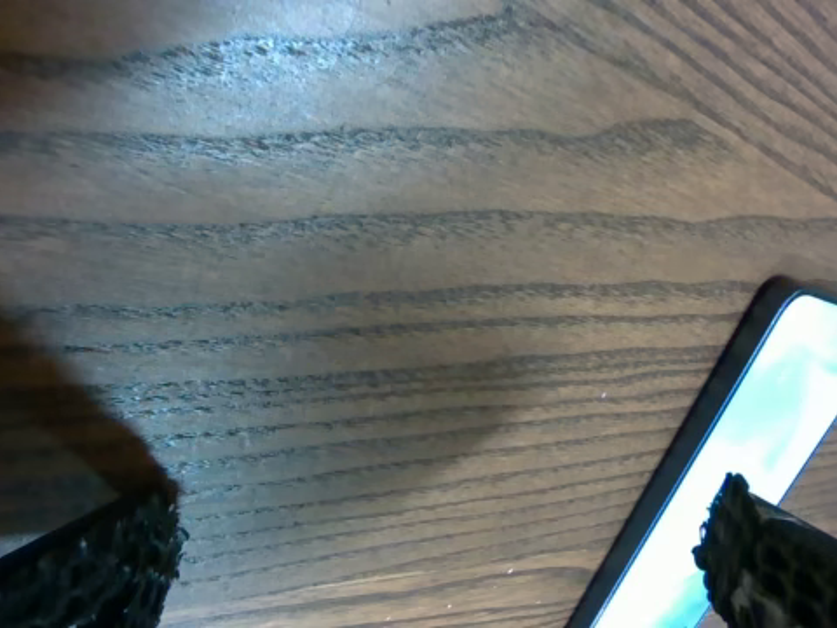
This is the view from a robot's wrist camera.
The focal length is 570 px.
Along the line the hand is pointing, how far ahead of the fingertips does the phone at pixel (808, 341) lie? 7.3 centimetres.
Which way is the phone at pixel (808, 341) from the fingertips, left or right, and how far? 10.6 centimetres to the right.
